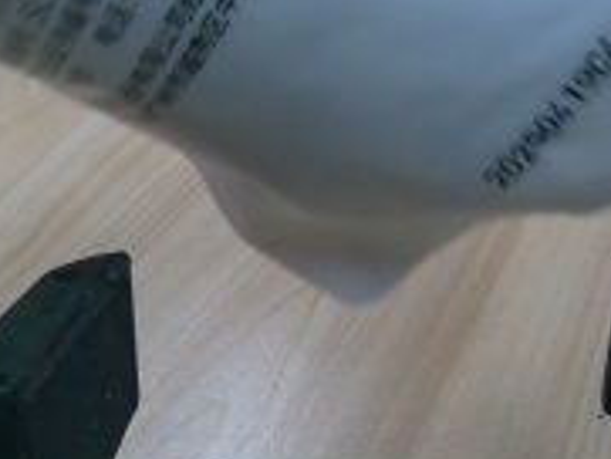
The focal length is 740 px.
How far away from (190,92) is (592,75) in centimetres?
3.9

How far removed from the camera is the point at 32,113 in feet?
0.894

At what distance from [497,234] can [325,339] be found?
0.222 ft

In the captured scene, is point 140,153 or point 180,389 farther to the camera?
point 140,153

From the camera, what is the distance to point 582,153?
3.01 inches

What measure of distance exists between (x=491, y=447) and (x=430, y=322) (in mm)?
39

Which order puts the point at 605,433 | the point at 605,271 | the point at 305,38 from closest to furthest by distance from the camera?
the point at 305,38 → the point at 605,433 → the point at 605,271

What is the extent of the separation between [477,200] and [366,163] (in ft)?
0.044

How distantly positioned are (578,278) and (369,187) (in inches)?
5.57

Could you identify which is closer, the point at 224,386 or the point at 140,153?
the point at 224,386

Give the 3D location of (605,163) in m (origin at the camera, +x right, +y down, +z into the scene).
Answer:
(0.032, -0.007, 0.078)

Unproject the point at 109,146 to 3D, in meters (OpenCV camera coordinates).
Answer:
(-0.067, -0.028, 0.253)

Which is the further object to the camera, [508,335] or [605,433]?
[508,335]

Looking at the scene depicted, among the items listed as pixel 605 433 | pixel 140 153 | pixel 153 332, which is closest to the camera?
pixel 605 433

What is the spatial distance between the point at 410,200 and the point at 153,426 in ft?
0.333

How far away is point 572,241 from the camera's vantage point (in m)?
0.215

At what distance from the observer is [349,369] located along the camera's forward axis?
173 millimetres

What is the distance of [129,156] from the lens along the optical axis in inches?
9.76

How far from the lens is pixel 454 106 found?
7.2 cm

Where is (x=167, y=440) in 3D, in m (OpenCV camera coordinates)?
(-0.030, 0.046, 0.156)

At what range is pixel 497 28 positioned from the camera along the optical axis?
0.224 feet

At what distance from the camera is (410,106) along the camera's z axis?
71 mm

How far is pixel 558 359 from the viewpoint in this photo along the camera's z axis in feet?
0.579
